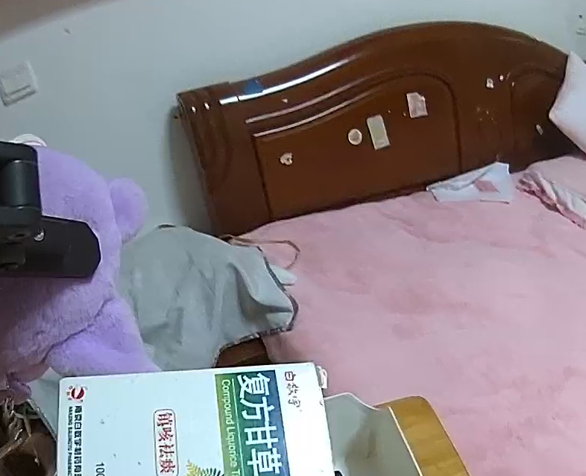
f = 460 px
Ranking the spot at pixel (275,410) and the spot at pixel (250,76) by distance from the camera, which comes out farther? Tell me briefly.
The spot at pixel (250,76) is further.
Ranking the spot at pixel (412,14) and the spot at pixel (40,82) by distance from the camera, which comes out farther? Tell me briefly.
The spot at pixel (412,14) is further.
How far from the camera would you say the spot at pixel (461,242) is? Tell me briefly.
Looks like 1.023 metres.
